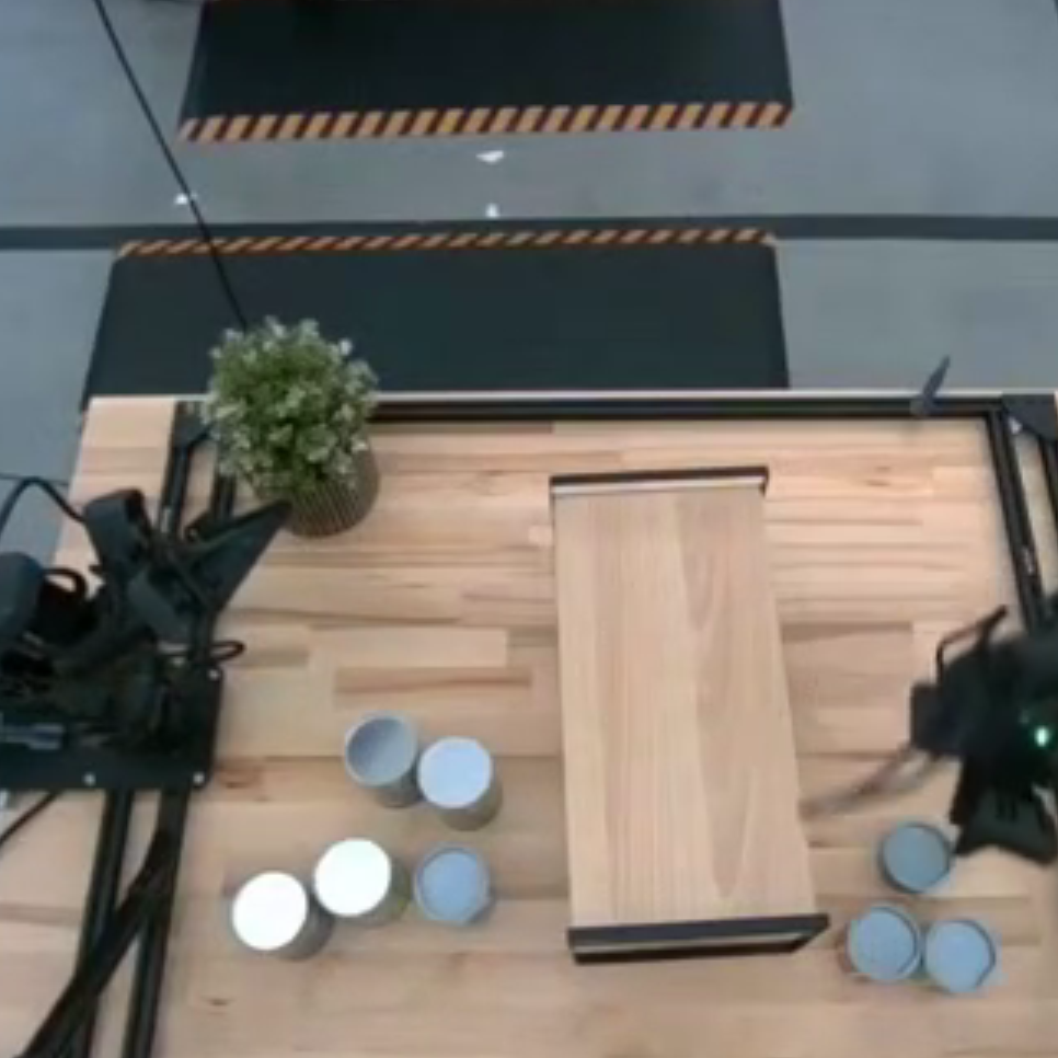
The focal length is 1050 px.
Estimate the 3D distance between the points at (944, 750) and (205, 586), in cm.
54.1
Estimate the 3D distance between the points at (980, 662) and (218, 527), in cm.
57.2
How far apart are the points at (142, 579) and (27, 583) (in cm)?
9.7
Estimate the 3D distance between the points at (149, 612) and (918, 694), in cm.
54.9
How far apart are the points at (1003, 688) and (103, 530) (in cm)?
63.3
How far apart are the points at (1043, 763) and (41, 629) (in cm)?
71.9
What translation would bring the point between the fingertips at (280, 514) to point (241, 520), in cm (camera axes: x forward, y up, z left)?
2.6, -0.4, 3.9
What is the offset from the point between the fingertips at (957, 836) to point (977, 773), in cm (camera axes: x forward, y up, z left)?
-0.6, 5.1, -1.4
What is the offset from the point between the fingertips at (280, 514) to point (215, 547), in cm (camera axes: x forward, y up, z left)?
-3.7, -2.5, 3.6
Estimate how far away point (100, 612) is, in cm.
77.6
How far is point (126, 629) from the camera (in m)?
0.778
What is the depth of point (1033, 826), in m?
0.706
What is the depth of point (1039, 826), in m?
0.708
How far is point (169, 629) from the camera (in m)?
0.713
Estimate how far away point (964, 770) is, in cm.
82.4
